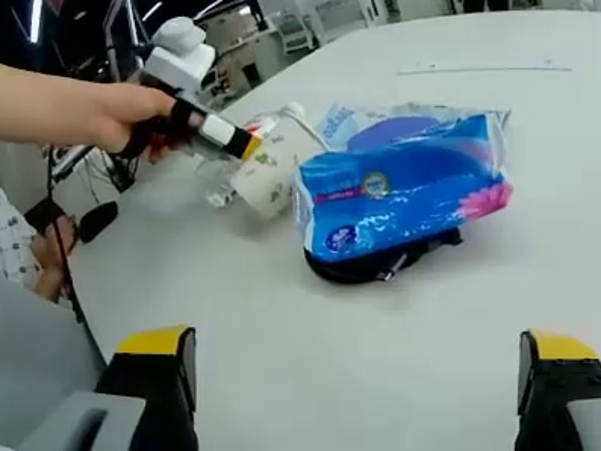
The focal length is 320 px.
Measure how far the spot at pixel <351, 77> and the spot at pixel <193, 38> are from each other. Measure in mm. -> 367 mm
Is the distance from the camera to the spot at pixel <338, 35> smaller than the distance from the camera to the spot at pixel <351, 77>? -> no
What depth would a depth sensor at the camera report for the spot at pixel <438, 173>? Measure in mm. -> 189 mm
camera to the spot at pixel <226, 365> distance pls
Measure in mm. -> 199 mm
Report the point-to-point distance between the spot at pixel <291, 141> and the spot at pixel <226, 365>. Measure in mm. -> 181 mm
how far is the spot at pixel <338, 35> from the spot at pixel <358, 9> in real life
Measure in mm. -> 324 mm
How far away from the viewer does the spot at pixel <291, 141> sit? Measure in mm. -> 259 mm
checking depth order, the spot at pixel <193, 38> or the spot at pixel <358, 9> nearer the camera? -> the spot at pixel <193, 38>
